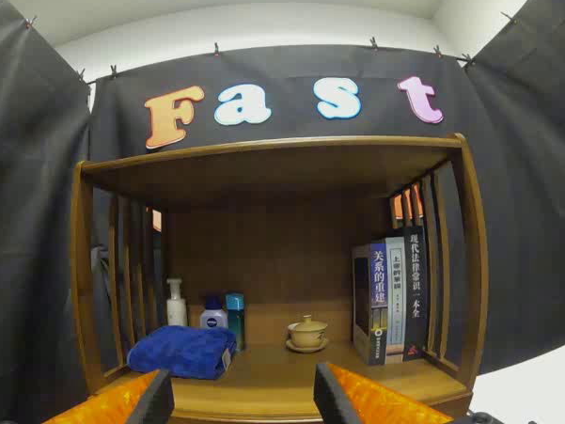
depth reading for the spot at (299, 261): 769 millimeters.
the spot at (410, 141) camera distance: 446 millimeters.
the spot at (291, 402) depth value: 379 millimeters.
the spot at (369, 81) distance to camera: 1408 millimeters.
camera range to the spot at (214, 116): 1430 millimeters.
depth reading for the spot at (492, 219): 1166 millimeters.
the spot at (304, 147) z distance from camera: 457 millimeters.
